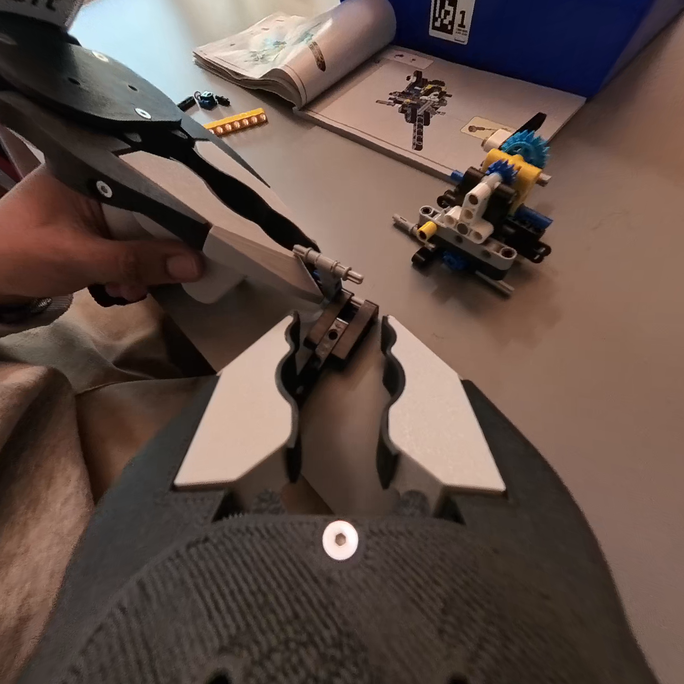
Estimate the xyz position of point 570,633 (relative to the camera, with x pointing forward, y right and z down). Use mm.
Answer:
(40, 32, 41)

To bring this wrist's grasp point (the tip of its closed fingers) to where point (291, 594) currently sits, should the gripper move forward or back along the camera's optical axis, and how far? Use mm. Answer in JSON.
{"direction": "back", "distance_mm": 109}

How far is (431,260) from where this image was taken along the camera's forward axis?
17.8 cm

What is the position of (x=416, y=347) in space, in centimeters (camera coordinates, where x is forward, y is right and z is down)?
(10.7, 2.8, 0.2)

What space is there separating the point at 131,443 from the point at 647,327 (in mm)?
282

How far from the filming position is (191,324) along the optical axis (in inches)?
7.06

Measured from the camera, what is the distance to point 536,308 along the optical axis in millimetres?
158

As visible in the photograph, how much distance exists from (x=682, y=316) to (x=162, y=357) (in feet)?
1.08

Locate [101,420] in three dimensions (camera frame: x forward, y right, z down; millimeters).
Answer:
(170, -143, 47)

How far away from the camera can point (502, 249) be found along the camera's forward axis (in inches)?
5.38

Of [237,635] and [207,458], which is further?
[207,458]

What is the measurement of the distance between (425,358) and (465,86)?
274mm

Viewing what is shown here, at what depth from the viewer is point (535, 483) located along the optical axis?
0.06m

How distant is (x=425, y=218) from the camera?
0.507ft

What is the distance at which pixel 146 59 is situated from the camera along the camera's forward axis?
343mm

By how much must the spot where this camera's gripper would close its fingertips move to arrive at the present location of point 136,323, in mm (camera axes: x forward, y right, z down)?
(69, -159, 0)

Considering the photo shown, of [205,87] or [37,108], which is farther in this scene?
[205,87]

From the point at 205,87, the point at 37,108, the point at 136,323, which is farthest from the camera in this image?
the point at 205,87

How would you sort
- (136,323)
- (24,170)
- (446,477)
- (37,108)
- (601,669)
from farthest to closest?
(24,170), (136,323), (37,108), (446,477), (601,669)

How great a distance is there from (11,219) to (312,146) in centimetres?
19.8

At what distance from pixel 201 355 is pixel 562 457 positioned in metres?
0.19

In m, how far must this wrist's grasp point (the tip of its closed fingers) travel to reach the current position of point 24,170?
0.46

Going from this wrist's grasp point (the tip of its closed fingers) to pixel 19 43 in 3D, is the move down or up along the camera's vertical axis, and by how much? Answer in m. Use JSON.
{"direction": "up", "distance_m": 0.099}

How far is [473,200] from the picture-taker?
128 millimetres

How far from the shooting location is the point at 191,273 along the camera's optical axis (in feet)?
0.47

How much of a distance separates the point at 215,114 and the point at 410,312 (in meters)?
0.28

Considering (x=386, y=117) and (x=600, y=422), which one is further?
(x=386, y=117)
